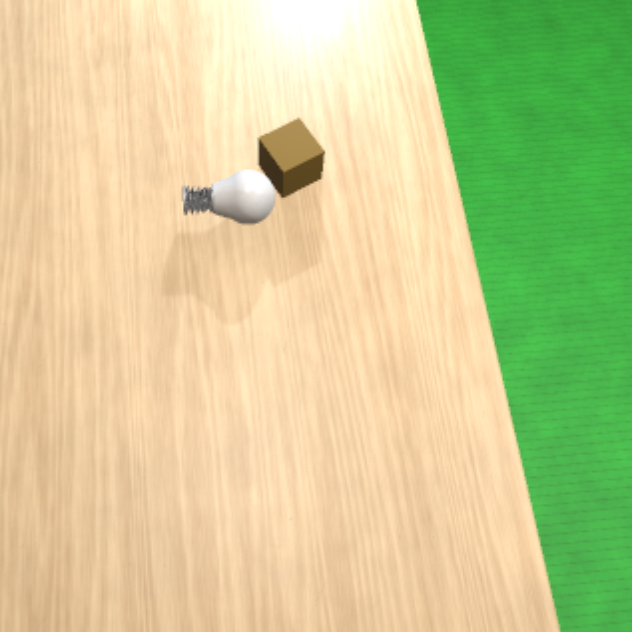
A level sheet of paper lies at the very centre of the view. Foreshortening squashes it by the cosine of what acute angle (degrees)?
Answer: Approx. 25 deg
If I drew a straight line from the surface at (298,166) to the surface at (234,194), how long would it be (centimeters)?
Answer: Approx. 6.1 centimetres
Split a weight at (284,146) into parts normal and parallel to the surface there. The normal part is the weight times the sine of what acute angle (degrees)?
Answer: Approx. 90 deg
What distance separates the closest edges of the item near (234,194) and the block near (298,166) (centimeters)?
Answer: Approx. 0.9 centimetres
